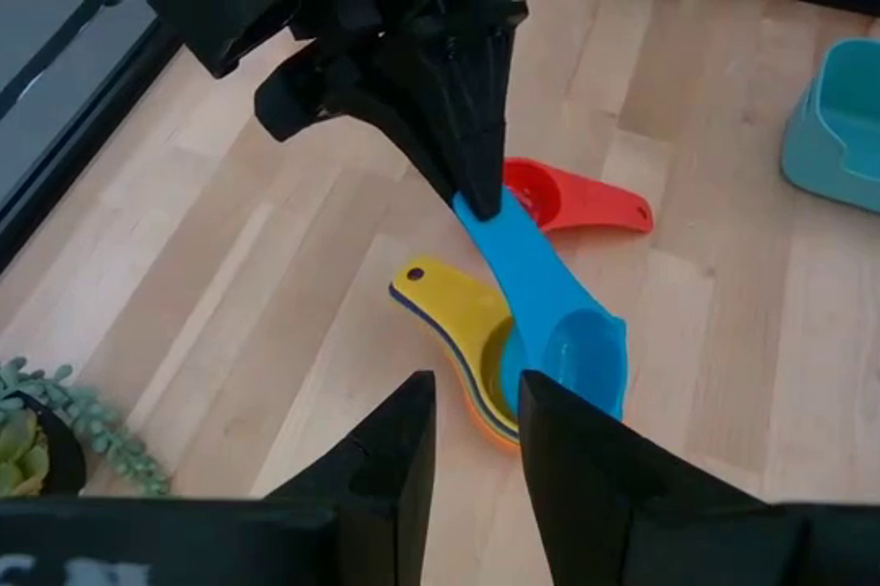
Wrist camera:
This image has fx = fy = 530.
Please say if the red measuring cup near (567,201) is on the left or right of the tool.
Right.
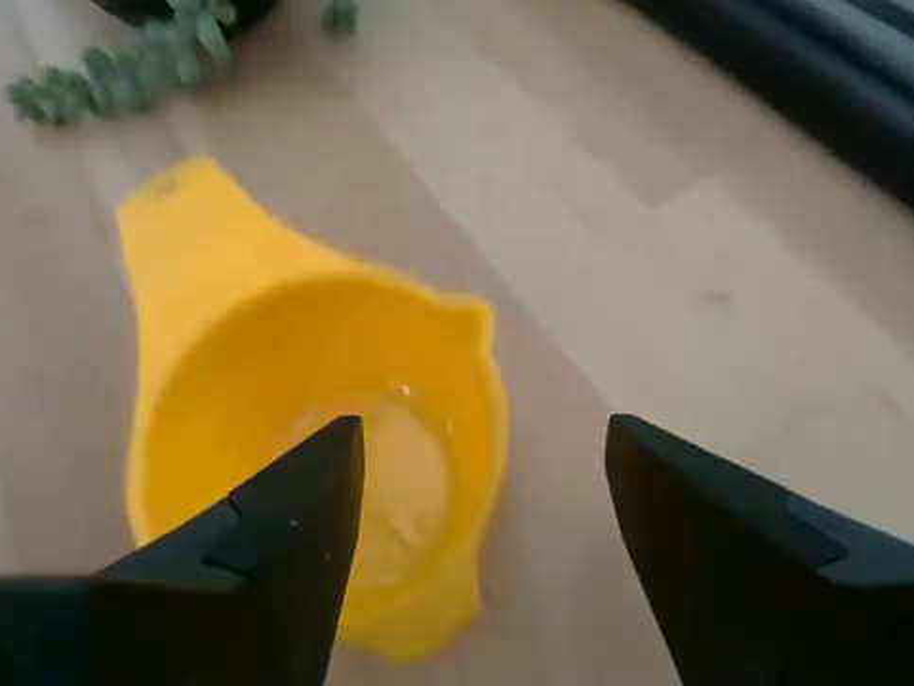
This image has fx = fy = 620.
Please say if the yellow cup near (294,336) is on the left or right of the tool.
Left.
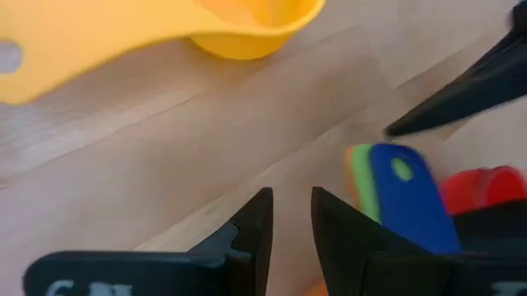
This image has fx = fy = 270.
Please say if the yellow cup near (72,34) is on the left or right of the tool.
Left.
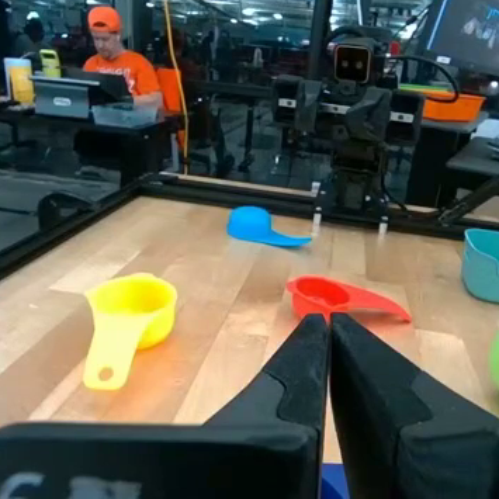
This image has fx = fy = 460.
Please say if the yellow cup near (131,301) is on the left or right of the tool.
Left.
